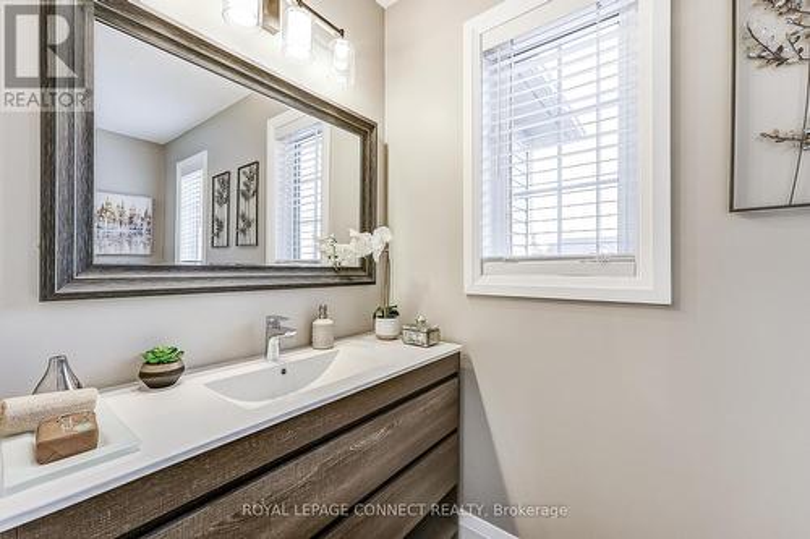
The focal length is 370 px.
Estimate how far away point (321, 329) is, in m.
1.444
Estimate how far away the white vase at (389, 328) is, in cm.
162.8
